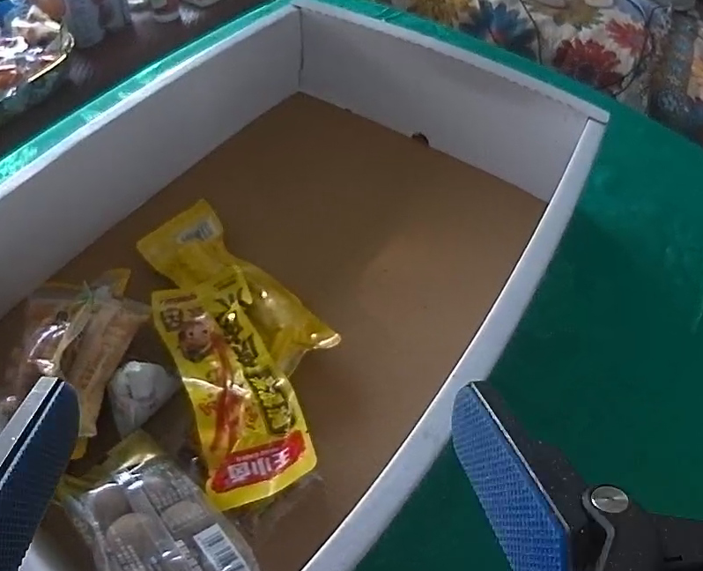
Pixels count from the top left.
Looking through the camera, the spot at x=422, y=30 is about 0.63 metres away.
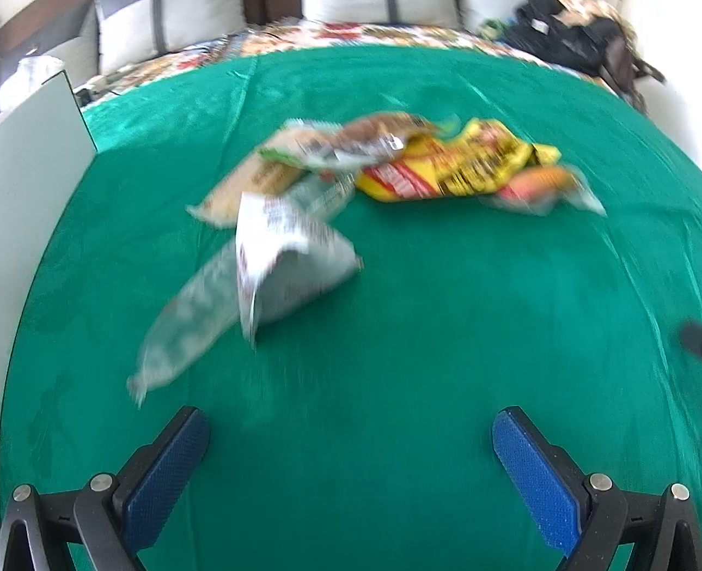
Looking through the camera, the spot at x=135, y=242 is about 0.16 metres away.
